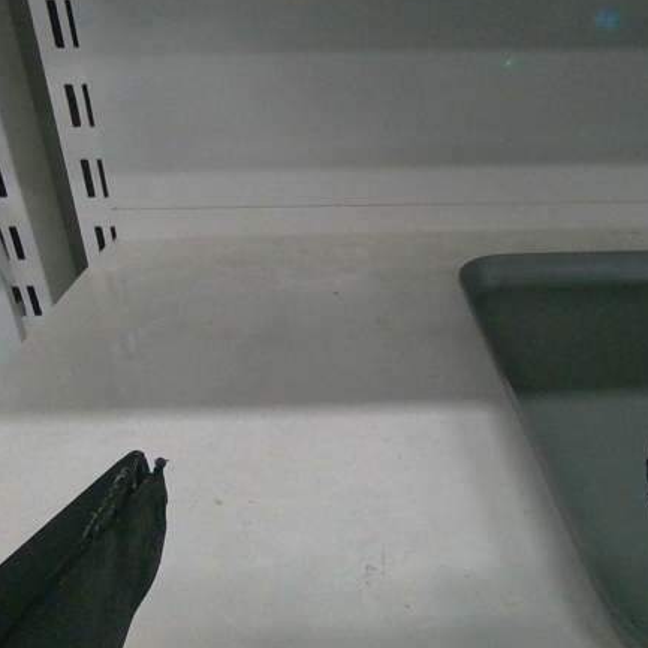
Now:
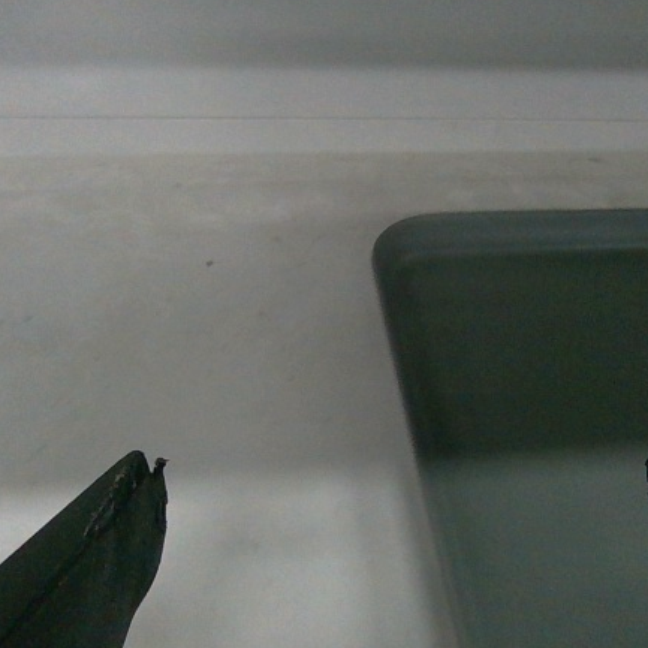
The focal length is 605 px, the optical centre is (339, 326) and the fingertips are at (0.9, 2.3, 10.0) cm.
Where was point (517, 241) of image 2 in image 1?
[568, 274]
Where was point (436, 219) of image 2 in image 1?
[504, 258]
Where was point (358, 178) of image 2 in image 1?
[442, 246]
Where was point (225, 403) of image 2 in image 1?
[357, 367]
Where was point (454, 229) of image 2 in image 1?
[519, 264]
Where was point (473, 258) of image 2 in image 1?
[535, 285]
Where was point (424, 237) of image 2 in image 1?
[496, 270]
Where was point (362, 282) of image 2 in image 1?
[451, 302]
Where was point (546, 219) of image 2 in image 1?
[591, 257]
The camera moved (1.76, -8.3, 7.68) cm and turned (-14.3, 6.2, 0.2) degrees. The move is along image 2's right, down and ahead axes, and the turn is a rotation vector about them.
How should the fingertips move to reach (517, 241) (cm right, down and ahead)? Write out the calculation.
Same point in image 1: (568, 274)
Lens distortion: small
With the camera's turn undone = (568, 274) rotated by (14.3, -6.2, -0.2) degrees = (505, 119)
Parallax in y = 119 - 241 = -122 px
Pixels from centre = 119 - 326 = -207 px
Depth = (focal length * move down - pixels from centre * move ahead) / parallax = (605 * (-8.3) - (-207) * 7.68) / (-122) = (-5021.5 - (-1589.76)) / (-122) = -3431.74 / (-122) = 28.1 cm
Right of the camera = (x - centre x) * depth / focal length = (517 - 339) * 28.1 / 605 = 8.3 cm
Down from the camera = (y - centre y) * depth / focal length = (241 - 326) * 28.1 / 605 = -3.9 cm
Offset = (right, down, depth) - fingertips = (8.3, -3.9, 28.1) - (0.9, 2.3, 10.0) = (7.4, -6.2, 18.1) cm
Would the fingertips close on that exact spot? no
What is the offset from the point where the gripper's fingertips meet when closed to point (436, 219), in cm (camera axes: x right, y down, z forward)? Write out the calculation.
Same point in image 1: (504, 258)
Lens distortion: small
With the camera's turn undone = (504, 258) rotated by (14.3, -6.2, -0.2) degrees = (442, 100)
Parallax in y = 100 - 219 = -119 px
Pixels from centre = 100 - 326 = -226 px
Depth = (focal length * move down - pixels from centre * move ahead) / parallax = (605 * (-8.3) - (-226) * 7.68) / (-119) = (-5021.5 - (-1735.68)) / (-119) = -3285.82 / (-119) = 27.6 cm
Right of the camera = (x - centre x) * depth / focal length = (436 - 339) * 27.6 / 605 = 4.4 cm
Down from the camera = (y - centre y) * depth / focal length = (219 - 326) * 27.6 / 605 = -4.9 cm
Offset = (right, down, depth) - fingertips = (4.4, -4.9, 27.6) - (0.9, 2.3, 10.0) = (3.5, -7.2, 17.6) cm
Would the fingertips close on that exact spot? no
